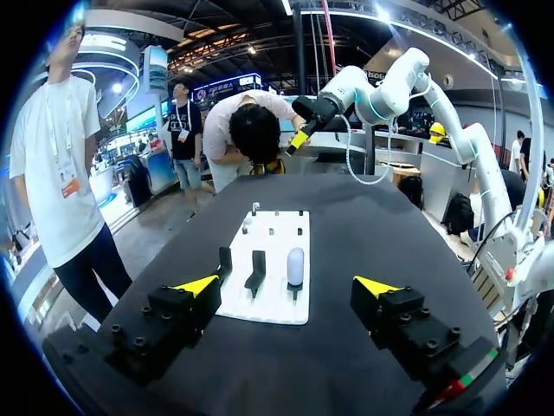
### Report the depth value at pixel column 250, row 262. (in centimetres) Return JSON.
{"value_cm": 30.4}

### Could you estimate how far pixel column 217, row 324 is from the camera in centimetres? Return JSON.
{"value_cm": 19.6}

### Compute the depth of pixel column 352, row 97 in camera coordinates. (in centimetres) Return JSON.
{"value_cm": 43.5}

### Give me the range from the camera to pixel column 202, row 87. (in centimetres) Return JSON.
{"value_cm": 472.3}

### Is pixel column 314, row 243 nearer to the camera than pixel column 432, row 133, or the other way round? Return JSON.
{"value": "pixel column 314, row 243"}

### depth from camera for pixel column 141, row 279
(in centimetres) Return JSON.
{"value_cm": 25.4}

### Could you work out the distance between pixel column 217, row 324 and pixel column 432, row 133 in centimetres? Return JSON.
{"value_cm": 247.7}

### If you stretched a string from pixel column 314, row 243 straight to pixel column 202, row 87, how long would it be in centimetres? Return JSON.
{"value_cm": 682.1}

